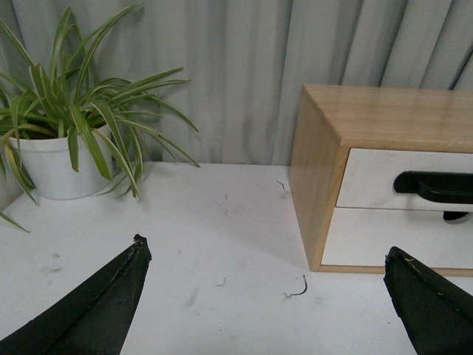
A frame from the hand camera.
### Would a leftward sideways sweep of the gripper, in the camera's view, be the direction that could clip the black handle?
no

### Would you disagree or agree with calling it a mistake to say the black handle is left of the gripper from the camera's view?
agree

